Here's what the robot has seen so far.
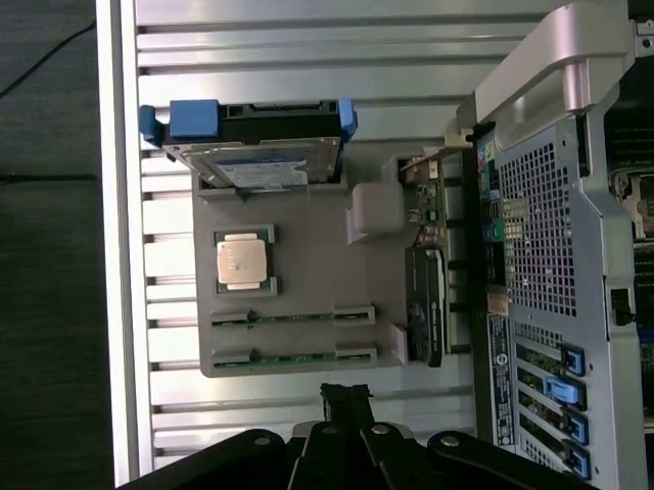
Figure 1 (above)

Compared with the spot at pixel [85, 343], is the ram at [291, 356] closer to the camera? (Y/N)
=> Y
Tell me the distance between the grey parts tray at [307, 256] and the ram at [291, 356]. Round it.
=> about 4 in
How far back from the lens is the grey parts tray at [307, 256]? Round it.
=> about 15 in
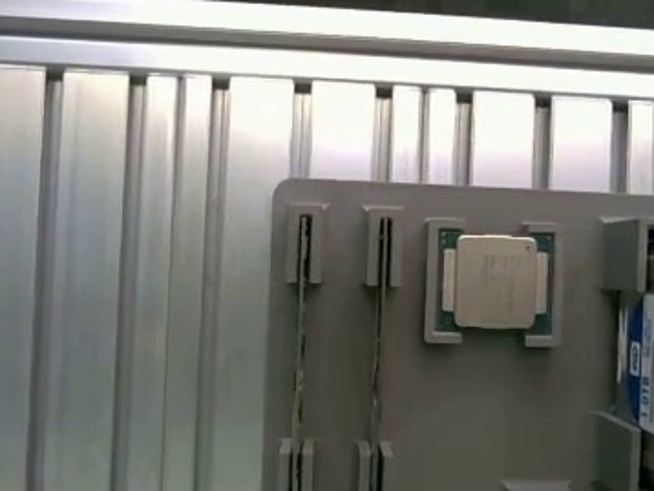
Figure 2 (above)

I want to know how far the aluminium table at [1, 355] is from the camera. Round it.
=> about 13 in
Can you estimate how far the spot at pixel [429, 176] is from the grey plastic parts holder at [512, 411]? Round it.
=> about 5 in
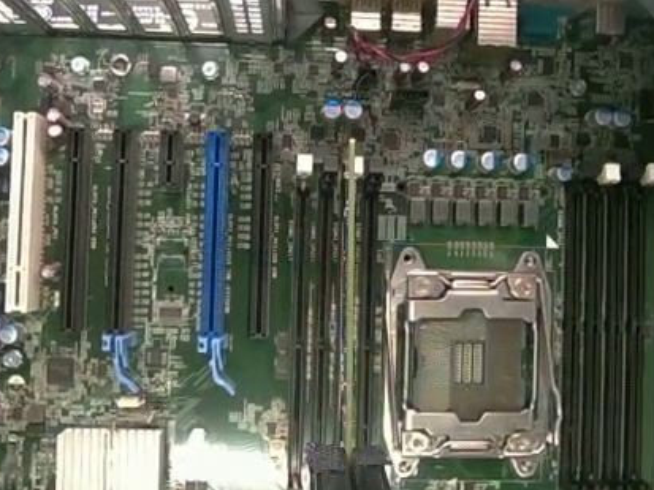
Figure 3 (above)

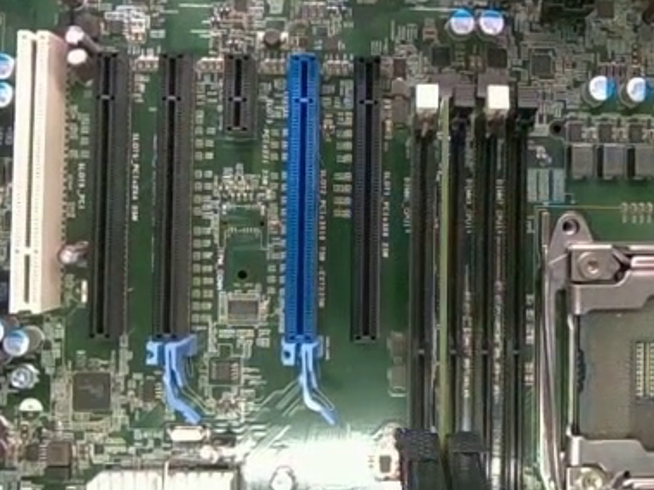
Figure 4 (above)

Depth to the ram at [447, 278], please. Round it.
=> about 9 in
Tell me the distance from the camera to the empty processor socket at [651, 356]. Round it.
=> about 8 in
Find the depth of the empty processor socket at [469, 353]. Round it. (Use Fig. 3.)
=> about 11 in
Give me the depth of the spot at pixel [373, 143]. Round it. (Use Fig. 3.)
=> about 11 in
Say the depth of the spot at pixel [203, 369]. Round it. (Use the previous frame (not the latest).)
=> about 11 in
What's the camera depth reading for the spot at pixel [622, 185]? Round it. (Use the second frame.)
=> about 14 in
